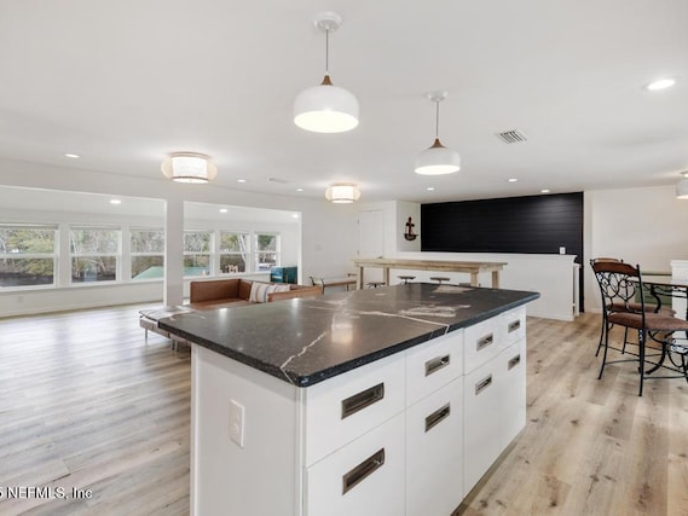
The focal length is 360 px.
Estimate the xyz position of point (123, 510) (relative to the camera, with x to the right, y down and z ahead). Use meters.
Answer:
(-1.06, 1.22, 1.72)

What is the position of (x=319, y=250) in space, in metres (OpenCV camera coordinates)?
(-0.55, -0.16, 8.12)

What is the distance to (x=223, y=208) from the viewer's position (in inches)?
339

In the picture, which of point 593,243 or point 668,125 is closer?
point 668,125

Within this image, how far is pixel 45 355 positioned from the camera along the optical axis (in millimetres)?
4147

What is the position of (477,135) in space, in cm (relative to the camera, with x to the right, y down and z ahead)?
(125, -115, 335)

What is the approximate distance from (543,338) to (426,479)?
410 cm

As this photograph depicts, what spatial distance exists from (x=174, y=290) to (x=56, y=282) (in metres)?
3.32

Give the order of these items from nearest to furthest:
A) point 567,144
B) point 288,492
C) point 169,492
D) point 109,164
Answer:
point 288,492 → point 169,492 → point 567,144 → point 109,164

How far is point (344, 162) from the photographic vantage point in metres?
4.48

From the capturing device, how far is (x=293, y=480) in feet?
3.24

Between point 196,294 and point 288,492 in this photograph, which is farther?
point 196,294

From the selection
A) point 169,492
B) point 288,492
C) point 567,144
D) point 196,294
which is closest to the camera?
point 288,492

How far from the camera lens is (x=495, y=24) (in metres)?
1.65

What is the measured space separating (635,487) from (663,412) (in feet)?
3.99

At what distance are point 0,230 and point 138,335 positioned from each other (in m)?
4.00

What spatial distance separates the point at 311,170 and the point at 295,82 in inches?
106

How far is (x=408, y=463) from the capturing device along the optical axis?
4.35 feet

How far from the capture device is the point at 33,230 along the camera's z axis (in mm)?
6980

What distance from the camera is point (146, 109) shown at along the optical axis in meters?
2.71

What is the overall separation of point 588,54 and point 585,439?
7.62 ft

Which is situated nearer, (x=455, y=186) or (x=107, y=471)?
(x=107, y=471)

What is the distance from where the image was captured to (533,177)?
538 centimetres
